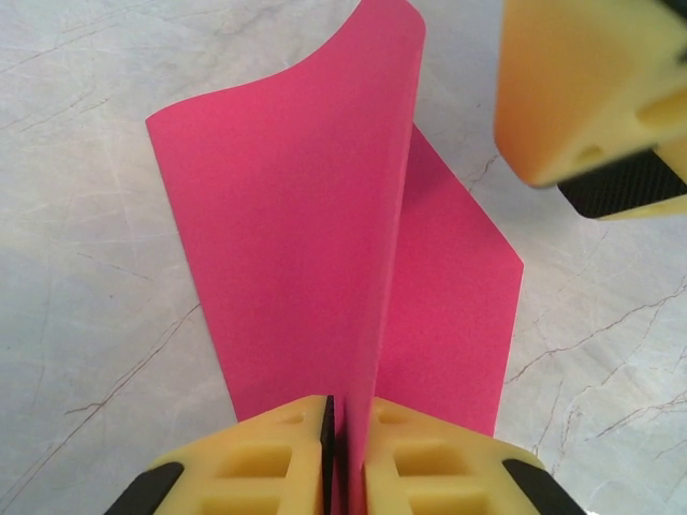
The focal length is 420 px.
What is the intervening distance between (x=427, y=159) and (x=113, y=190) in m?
0.107

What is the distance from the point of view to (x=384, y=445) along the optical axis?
67mm

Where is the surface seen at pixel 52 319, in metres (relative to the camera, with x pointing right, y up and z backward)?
(-0.074, -0.016, -0.108)

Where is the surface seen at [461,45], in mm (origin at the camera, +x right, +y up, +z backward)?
(59, 102, -200)

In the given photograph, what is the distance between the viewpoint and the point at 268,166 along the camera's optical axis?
0.142m

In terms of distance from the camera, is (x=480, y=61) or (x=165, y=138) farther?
(x=480, y=61)

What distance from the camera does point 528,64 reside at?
68mm

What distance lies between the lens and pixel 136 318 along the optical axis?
11.2 centimetres

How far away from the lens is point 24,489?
0.089 metres

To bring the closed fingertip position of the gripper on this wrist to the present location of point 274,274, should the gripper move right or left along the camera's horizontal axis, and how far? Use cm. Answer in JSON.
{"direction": "left", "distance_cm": 1.9}

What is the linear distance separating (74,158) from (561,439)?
16.7cm

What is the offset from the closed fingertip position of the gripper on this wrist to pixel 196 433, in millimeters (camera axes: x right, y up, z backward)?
(-34, -6, -7)

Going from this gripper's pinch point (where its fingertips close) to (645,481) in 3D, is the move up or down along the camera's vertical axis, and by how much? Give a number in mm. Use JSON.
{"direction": "down", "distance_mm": 22}

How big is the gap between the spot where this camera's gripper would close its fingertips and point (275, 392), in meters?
0.021

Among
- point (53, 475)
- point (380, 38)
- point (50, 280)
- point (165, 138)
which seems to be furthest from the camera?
point (380, 38)

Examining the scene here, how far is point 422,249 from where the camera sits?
13.2cm

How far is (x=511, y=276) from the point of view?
13.3 cm

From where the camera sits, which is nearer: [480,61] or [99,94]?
[99,94]

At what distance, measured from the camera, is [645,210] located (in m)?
0.099

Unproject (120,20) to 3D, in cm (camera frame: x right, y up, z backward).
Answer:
(-9.1, 10.0, -17.6)

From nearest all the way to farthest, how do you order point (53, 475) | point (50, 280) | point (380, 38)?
1. point (53, 475)
2. point (50, 280)
3. point (380, 38)

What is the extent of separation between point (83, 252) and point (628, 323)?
16.6 centimetres

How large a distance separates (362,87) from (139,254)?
10.8cm

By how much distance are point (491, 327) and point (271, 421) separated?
73mm

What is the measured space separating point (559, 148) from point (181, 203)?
4.15 inches

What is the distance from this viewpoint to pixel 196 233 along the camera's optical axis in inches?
4.96
